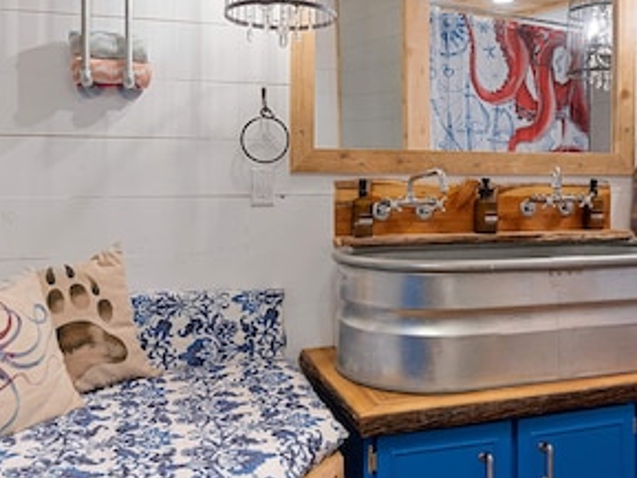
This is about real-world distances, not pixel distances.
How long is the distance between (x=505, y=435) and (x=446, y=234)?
0.80 m

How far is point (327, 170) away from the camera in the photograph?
7.79ft

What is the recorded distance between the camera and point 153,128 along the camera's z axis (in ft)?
7.36

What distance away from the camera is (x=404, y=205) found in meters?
2.41

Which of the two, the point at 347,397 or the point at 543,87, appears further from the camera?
the point at 543,87

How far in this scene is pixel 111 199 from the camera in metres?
2.23

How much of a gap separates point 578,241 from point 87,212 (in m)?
1.75

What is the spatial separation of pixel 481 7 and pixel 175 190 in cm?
135

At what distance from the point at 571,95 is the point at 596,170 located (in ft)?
1.05

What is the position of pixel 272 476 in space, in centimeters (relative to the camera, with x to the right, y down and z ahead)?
(-9, 50, 149)

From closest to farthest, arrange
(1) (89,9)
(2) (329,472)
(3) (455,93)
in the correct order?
(2) (329,472), (1) (89,9), (3) (455,93)

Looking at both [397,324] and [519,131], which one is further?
[519,131]

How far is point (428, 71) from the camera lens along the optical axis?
8.12 feet

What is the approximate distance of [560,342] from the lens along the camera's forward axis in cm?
194

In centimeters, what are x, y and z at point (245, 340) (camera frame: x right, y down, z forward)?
(-23, 33, 231)

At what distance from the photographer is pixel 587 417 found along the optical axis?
1953 millimetres

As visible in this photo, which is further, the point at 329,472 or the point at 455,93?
the point at 455,93

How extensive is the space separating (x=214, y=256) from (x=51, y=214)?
0.52 meters

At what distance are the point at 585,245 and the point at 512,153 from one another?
0.45 metres

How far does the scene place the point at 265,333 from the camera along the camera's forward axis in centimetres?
232

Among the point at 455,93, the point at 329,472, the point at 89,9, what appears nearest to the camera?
the point at 329,472

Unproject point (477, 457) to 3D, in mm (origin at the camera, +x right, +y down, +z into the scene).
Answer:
(439, 590, 1868)

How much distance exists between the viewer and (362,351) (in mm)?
1948
